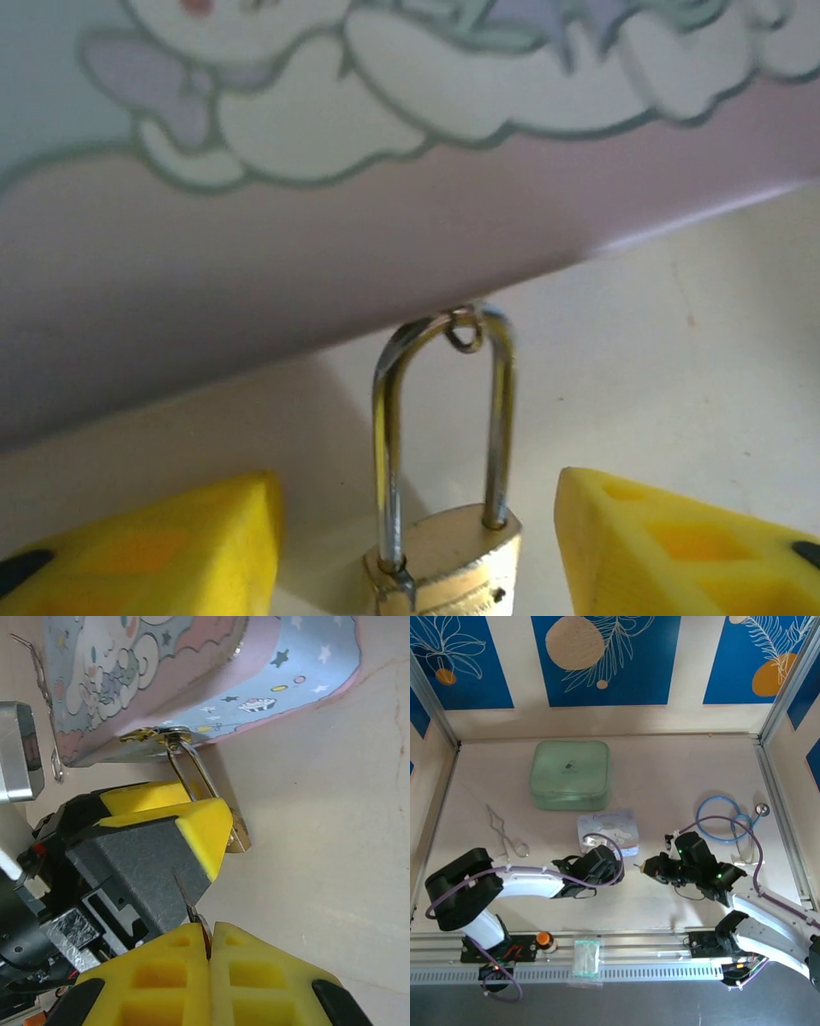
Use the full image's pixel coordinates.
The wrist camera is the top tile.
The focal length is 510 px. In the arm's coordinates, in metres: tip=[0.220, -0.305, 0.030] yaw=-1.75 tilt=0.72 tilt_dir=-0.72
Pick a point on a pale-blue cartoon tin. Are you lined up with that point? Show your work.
Pale-blue cartoon tin: at (385, 192)
Going straight down, the gripper lands at: (389, 482)
Gap right in the picture: about -0.028 m
Gap up in the picture: about 0.033 m
Picture right, in the arm's axes = (cos(yaw), sin(yaw)) = (cos(-1.75), sin(-1.75)) = (-0.178, -0.984)
Picture up, in the arm's axes = (-sin(yaw), cos(yaw)) = (0.984, -0.178)
Move = gap right * picture right + gap up * picture up = -0.028 * (-0.178, -0.984) + 0.033 * (0.984, -0.178) = (0.037, 0.022) m
Goal = tip + move = (0.220, -0.305) + (0.037, 0.022) = (0.257, -0.283) m
Distance to move = sqrt(0.037^2 + 0.022^2) = 0.043 m
Lined up (within 0.02 m)? 0.043 >= 0.02, so no
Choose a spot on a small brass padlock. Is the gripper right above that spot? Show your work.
Small brass padlock: at (448, 574)
Going straight down, the gripper lands at: (389, 482)
Gap right in the picture: about 0.002 m
Gap up in the picture: about -0.013 m
Picture right, in the arm's axes = (cos(yaw), sin(yaw)) = (cos(-1.75), sin(-1.75)) = (-0.178, -0.984)
Picture up, in the arm's axes = (-sin(yaw), cos(yaw)) = (0.984, -0.178)
Move = gap right * picture right + gap up * picture up = 0.002 * (-0.178, -0.984) + (-0.013) * (0.984, -0.178) = (-0.013, 0.000) m
Goal = tip + move = (0.220, -0.305) + (-0.013, 0.000) = (0.207, -0.305) m
Distance to move = sqrt((-0.013)^2 + 0.000^2) = 0.013 m
Lined up (within 0.02 m)? 0.013 < 0.02, so yes
